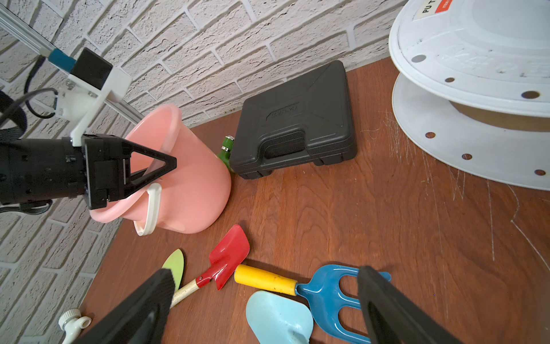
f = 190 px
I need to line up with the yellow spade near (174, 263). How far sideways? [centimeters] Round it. left by 21 cm
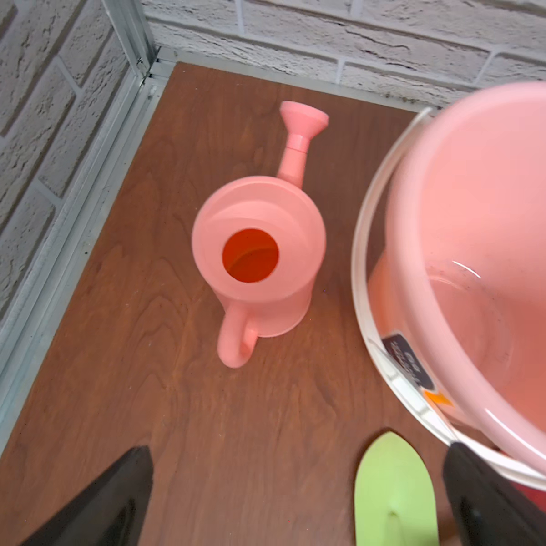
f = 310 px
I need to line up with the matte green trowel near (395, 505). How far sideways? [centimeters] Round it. right by 9 cm
